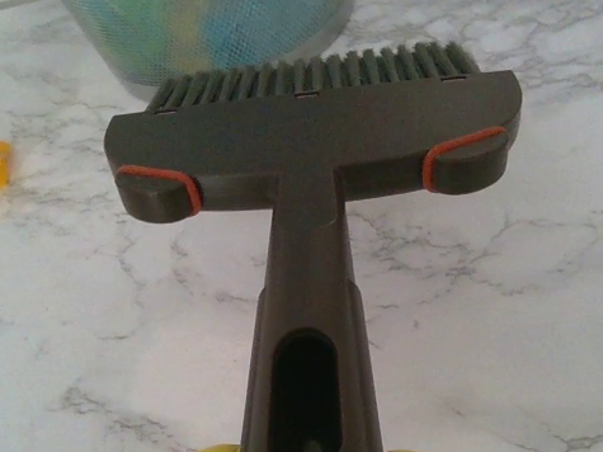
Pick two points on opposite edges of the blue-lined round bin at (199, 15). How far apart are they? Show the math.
Actual span ≈ 19.1 cm
Edge pixels: (83, 29), (343, 29)
Span in the image = 343 − 83 = 260 px
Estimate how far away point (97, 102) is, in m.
0.406
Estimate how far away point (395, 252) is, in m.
0.268
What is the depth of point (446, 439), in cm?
21.3
